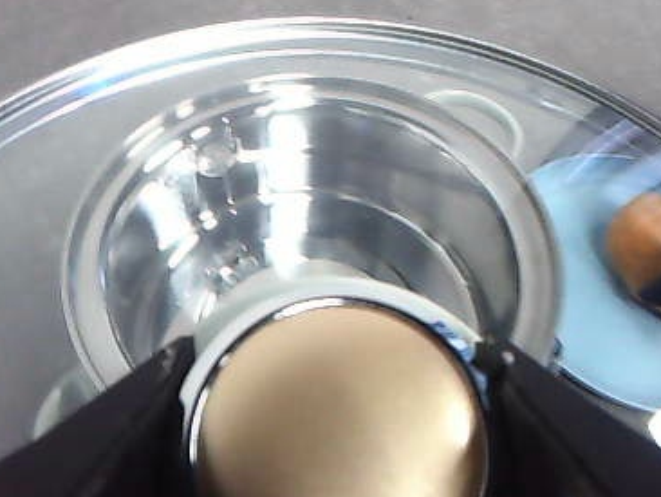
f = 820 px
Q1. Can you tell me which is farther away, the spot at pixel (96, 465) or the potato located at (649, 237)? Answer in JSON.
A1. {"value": "potato located at (649, 237)"}

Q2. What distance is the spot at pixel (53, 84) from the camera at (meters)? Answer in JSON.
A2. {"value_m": 0.187}

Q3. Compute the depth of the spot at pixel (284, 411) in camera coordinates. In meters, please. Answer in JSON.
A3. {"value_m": 0.105}

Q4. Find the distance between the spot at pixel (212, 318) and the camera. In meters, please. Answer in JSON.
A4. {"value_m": 0.126}

